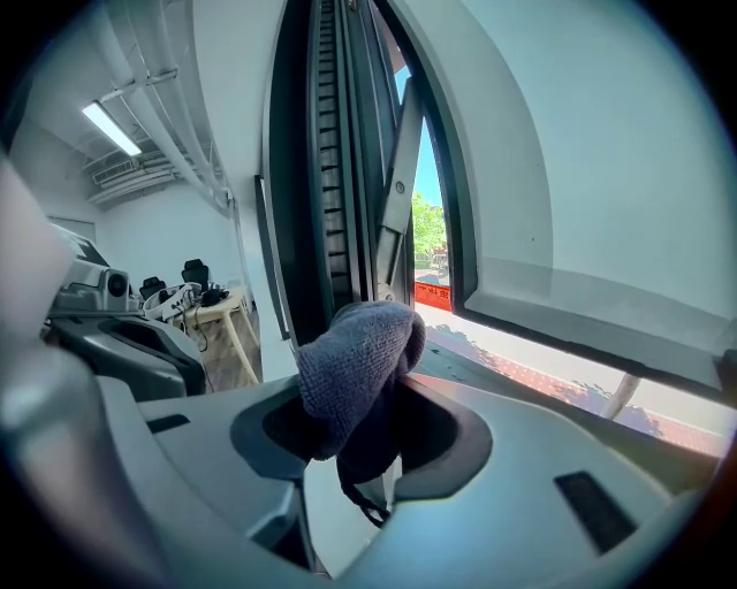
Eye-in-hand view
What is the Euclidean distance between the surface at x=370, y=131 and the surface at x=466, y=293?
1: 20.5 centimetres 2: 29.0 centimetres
1
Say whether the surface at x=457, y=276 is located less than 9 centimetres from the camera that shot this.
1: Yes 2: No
2
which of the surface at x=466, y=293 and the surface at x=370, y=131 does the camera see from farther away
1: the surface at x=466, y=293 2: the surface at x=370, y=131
1
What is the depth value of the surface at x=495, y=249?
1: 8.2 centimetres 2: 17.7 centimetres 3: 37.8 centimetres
2
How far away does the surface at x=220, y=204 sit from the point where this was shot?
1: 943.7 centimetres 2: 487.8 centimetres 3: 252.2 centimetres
3
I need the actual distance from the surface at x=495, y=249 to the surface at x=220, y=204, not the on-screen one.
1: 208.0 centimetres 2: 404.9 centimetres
2
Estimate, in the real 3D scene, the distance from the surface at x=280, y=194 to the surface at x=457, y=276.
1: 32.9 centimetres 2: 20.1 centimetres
2
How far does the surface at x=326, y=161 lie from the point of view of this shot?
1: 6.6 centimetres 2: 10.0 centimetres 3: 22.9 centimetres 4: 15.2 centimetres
2
